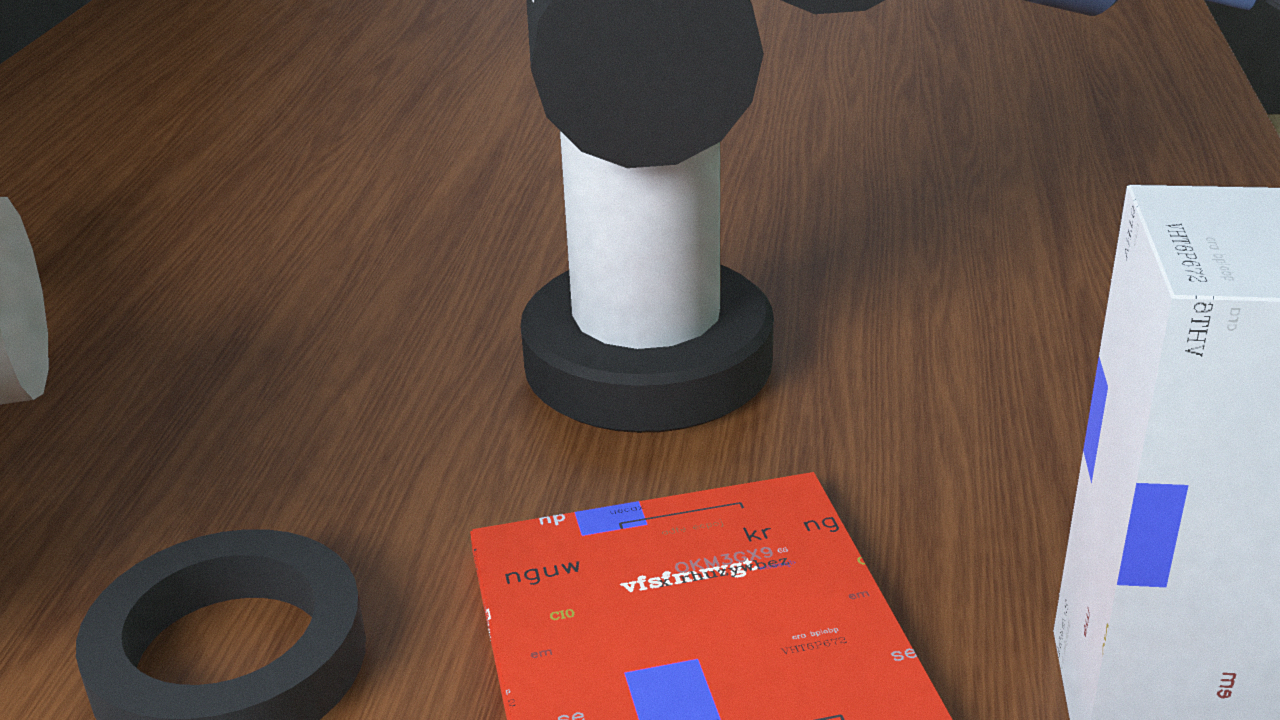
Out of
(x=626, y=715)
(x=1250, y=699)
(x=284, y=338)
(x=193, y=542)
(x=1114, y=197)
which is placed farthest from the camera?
(x=1114, y=197)

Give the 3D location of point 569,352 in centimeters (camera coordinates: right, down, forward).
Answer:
(-3.5, -0.4, 71.9)

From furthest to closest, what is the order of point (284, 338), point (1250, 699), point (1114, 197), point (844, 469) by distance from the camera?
point (1114, 197) > point (284, 338) > point (844, 469) > point (1250, 699)

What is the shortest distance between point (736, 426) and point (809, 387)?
52mm

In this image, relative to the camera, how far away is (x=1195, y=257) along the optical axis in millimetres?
437

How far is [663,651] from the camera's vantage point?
1.867ft

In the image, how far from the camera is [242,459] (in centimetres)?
71.0

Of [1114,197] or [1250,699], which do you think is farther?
[1114,197]

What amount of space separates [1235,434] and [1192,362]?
0.101ft

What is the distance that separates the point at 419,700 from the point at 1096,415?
0.282 meters

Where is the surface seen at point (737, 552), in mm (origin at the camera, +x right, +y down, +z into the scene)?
(42, 83, 618)

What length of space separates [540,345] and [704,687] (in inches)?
9.15

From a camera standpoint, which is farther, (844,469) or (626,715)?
(844,469)

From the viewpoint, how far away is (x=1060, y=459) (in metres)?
0.689

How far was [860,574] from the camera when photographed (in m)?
0.604

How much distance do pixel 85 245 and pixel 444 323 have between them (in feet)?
0.868

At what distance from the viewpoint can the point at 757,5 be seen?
1.262 metres

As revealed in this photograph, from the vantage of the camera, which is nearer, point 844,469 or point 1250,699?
point 1250,699

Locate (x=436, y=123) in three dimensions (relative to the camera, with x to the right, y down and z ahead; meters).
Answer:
(-0.150, -0.175, 1.061)

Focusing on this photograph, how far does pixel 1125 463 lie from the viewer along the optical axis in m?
0.470

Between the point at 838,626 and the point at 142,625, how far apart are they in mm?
286

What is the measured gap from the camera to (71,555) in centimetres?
65.1

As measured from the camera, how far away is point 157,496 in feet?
2.253
